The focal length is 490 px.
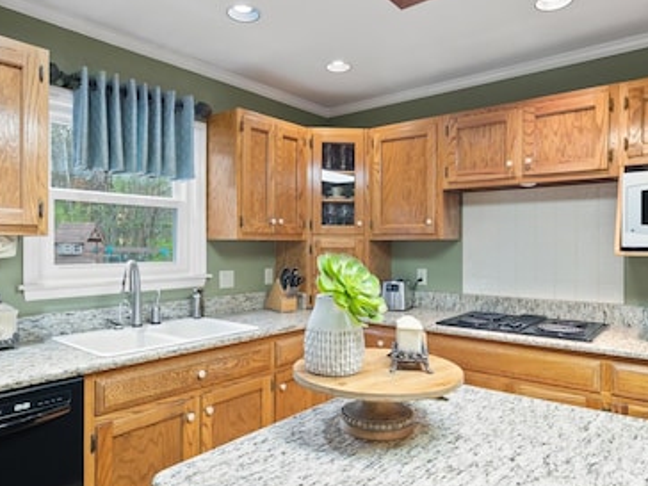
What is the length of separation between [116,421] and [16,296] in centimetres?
79

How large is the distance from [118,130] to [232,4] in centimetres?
82

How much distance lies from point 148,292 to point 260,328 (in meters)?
0.70

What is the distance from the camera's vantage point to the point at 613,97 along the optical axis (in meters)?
2.52

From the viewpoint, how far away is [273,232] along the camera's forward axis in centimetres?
312

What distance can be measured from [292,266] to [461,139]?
1368 millimetres

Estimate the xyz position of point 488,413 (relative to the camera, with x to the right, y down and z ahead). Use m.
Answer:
(0.42, 0.44, 1.25)

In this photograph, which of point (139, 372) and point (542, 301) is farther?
point (542, 301)

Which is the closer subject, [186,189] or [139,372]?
[139,372]

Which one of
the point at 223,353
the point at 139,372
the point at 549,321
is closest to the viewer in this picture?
the point at 139,372

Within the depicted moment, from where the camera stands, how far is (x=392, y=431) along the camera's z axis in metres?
1.05

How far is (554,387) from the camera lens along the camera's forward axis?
2.35 meters

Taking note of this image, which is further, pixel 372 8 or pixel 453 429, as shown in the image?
pixel 372 8

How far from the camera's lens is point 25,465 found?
164 centimetres

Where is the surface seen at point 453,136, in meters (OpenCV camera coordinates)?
(0.78, -0.64, 3.04)

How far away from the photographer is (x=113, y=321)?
2.56 m

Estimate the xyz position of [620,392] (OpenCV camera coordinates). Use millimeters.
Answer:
(1315, 669, 2186)

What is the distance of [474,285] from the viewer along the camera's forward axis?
329cm

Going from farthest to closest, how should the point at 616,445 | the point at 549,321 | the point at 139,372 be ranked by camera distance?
the point at 549,321 > the point at 139,372 > the point at 616,445

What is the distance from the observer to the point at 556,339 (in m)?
2.39

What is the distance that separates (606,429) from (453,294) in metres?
2.25

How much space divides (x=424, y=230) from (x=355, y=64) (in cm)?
111

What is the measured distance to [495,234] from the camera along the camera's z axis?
322 cm
